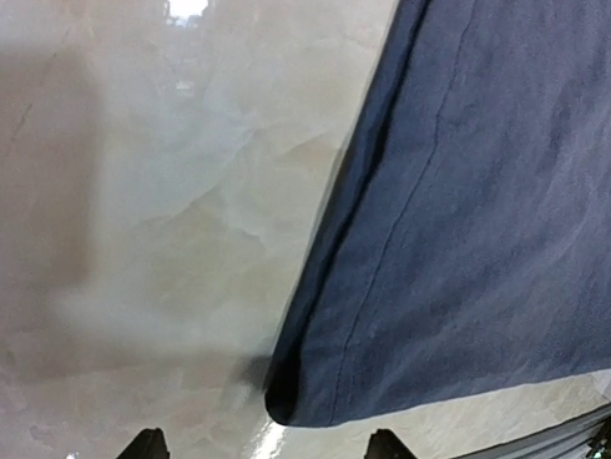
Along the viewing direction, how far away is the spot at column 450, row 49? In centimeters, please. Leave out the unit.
11
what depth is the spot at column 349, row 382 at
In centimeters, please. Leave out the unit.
14
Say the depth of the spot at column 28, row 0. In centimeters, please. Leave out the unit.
7
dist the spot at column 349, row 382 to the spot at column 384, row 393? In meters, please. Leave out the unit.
0.02
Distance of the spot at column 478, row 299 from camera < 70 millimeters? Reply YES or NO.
NO.
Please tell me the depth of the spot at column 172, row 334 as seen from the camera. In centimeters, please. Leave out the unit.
11
